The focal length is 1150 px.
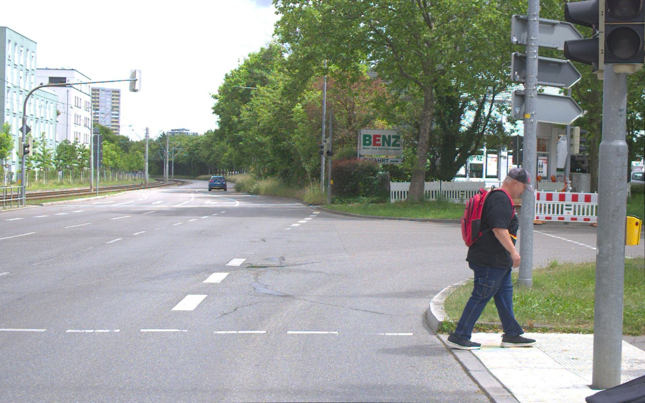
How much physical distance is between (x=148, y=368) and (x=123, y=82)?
44812mm

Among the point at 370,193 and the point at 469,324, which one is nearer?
the point at 469,324

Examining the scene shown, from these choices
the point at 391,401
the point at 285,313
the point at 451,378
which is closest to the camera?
the point at 391,401

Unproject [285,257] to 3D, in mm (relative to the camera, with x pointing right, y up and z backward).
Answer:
(-627, -1082, -20792)

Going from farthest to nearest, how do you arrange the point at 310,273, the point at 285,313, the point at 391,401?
the point at 310,273 → the point at 285,313 → the point at 391,401

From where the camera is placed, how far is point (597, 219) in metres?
36.2

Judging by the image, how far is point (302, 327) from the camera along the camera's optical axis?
37.7ft

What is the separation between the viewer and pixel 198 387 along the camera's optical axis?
840 cm

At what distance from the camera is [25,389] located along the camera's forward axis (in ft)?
27.0

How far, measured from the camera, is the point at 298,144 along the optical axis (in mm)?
65704

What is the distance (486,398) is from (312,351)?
8.04ft

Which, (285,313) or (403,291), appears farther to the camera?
(403,291)

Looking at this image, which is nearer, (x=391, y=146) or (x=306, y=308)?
(x=306, y=308)

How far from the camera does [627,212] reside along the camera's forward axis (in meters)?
37.8

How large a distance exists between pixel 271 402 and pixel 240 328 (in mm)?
3624

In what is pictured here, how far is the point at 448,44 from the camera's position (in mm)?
43650

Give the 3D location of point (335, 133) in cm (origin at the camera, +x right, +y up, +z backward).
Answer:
(77, 318, -5779)

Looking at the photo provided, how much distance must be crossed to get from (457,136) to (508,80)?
29.1 feet

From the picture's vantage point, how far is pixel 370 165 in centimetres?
5382

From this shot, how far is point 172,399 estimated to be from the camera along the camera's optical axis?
7.99m

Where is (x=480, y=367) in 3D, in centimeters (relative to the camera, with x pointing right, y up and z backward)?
(128, -134, -918)

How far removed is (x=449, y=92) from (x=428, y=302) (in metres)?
36.7

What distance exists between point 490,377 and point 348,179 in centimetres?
4482
